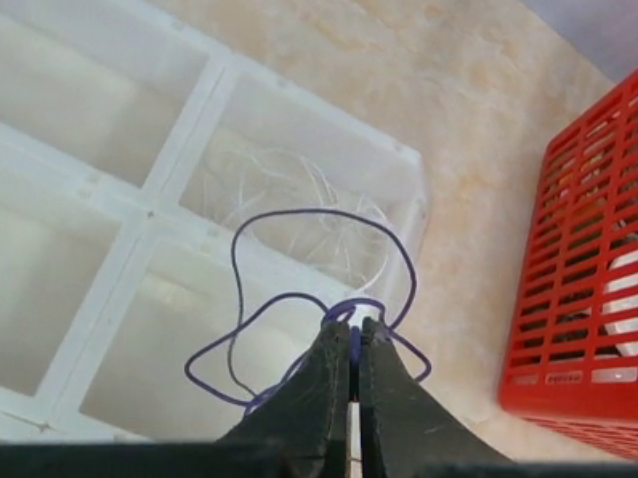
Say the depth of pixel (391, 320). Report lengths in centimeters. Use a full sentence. Seen from the camera, pixel (391, 320) lies at a depth of 45 cm.
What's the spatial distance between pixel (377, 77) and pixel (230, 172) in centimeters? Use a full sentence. From pixel (377, 77) to pixel (230, 172) it is 16 cm.
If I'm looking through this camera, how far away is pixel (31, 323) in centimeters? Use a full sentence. The z-distance from the camera to pixel (31, 323) is 39 cm.
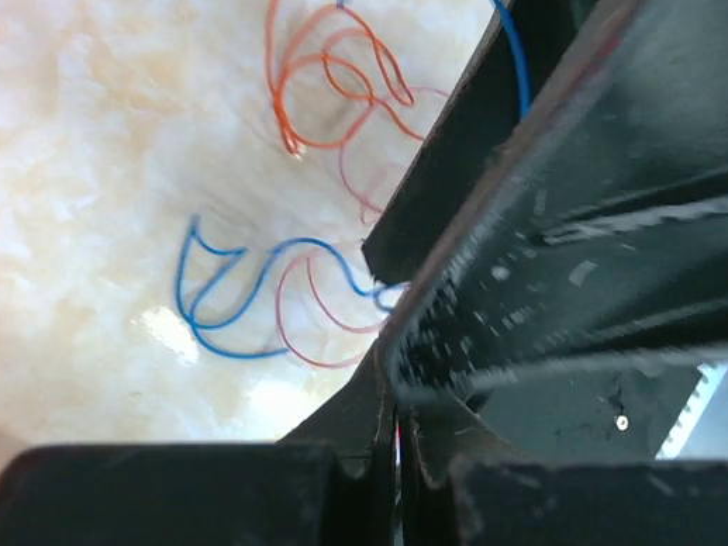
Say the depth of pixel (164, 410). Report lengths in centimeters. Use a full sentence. Seen from the camera, pixel (164, 410) lies at a depth of 25 cm.
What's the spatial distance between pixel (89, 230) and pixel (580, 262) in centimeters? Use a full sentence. From pixel (89, 230) to pixel (580, 262) it is 23 cm.
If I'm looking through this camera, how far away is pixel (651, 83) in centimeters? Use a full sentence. The z-distance from the camera to pixel (651, 83) is 7 cm.
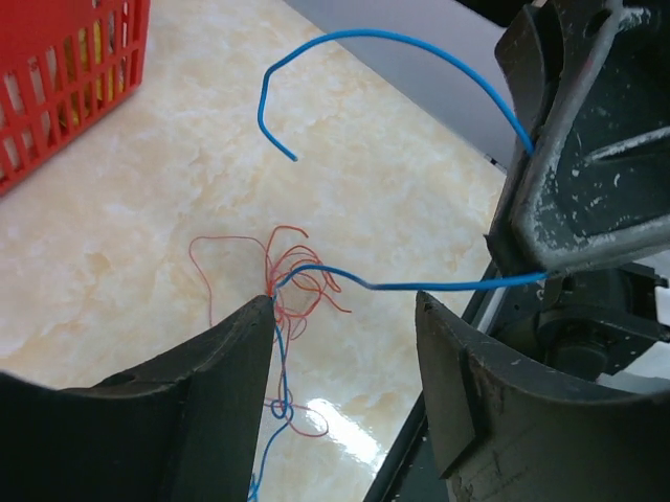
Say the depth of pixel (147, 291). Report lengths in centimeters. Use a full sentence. Seen from the camera, pixel (147, 291) lies at a depth of 33 cm.
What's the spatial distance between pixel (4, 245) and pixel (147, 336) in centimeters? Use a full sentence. From pixel (4, 245) to pixel (147, 336) it is 13 cm.
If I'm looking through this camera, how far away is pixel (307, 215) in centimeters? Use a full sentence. The z-distance from the camera to pixel (307, 215) is 41 cm.
